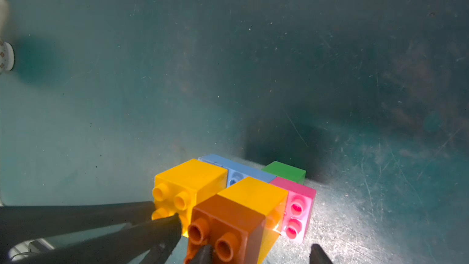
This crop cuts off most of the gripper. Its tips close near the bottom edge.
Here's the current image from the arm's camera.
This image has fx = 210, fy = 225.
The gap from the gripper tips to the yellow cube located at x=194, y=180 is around 5.2 cm.
